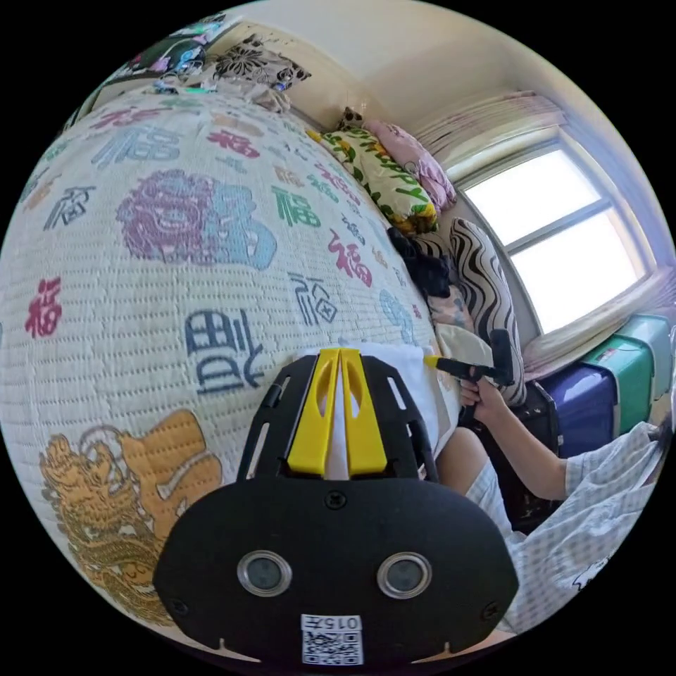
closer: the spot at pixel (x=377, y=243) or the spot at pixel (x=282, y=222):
The spot at pixel (x=282, y=222)
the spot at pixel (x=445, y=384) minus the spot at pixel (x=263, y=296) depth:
34.4 cm
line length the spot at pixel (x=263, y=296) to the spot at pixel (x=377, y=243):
48.1 cm
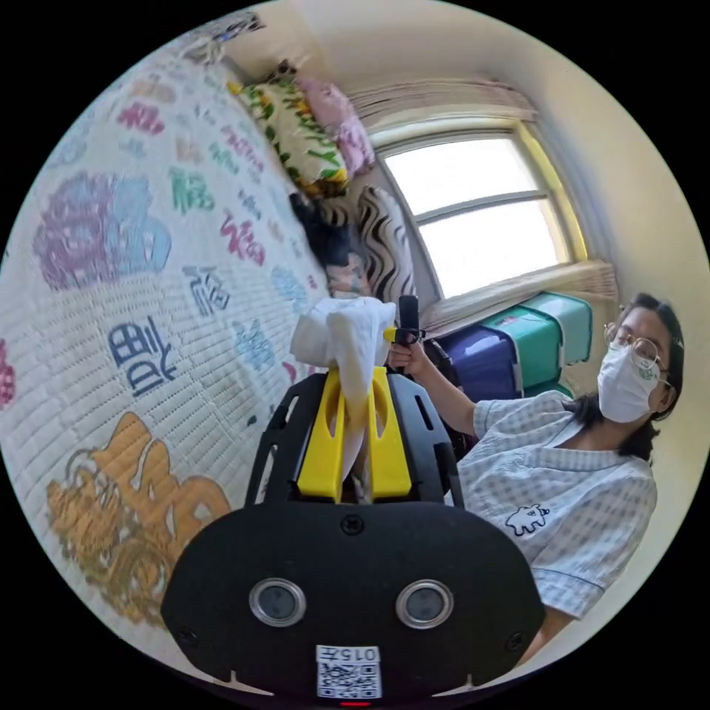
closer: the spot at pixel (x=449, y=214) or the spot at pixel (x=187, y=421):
The spot at pixel (x=187, y=421)
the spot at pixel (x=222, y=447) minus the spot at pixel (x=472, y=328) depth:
-101.8 cm
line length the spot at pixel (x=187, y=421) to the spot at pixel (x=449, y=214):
197.7 cm
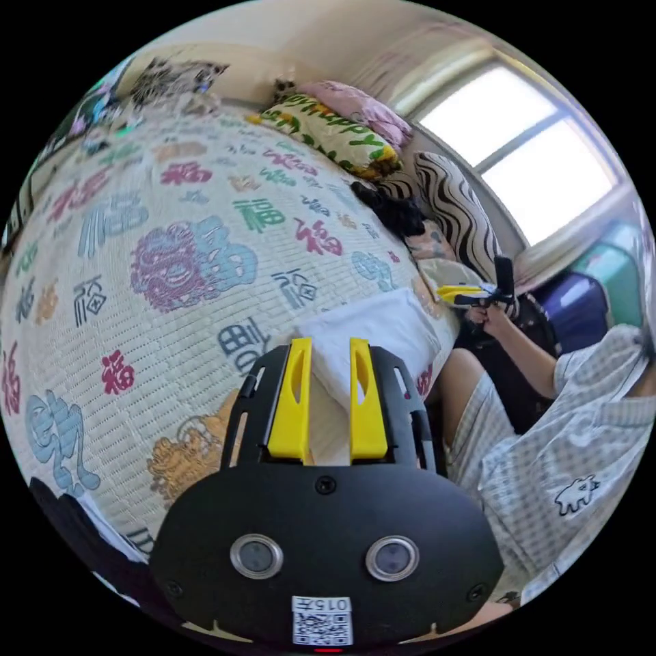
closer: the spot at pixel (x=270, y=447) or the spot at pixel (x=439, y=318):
The spot at pixel (x=270, y=447)
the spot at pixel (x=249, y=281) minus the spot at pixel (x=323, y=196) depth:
-23.4 cm
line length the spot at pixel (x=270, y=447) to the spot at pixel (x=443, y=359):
58.2 cm
